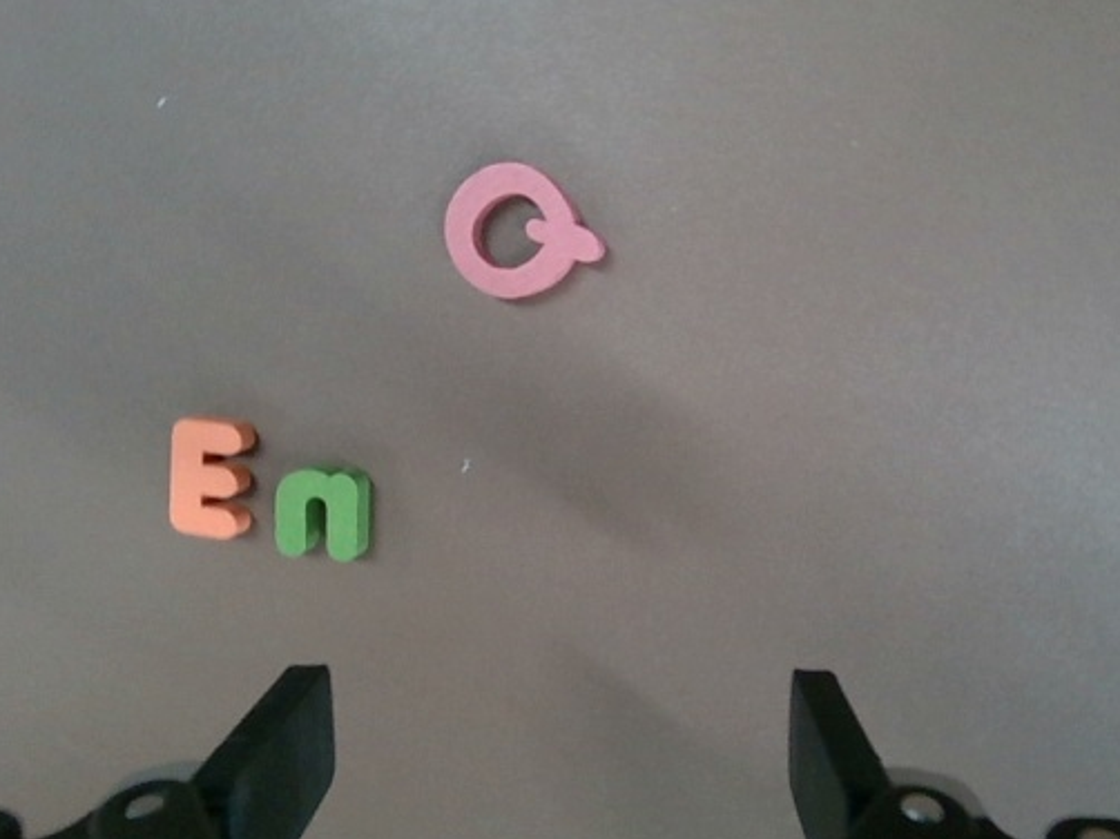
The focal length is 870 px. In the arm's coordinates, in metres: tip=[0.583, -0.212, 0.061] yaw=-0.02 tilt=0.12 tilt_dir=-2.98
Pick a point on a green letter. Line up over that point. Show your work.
Green letter: pixel (317, 500)
Going straight down, the gripper lands at: (605, 605)
Gap right in the image ≈ -0.076 m
Gap up in the image ≈ 0.028 m
Image right, in the arm's axes = (cos(yaw), sin(yaw)) = (cos(-0.02), sin(-0.02)) = (1.000, -0.020)
Image up, in the arm's axes = (-sin(yaw), cos(yaw)) = (0.020, 1.000)
Move = gap right · image right + gap up · image up = -0.076 · (1.000, -0.020) + 0.028 · (0.020, 1.000) = (-0.075, 0.030) m
Target = tip + move = (0.583, -0.212) + (-0.075, 0.030) = (0.508, -0.182) m
Distance to move = √((-0.075)² + 0.030²) = 0.081 m
Lined up already (within 0.02 m)? 0.081 ≥ 0.02, so no
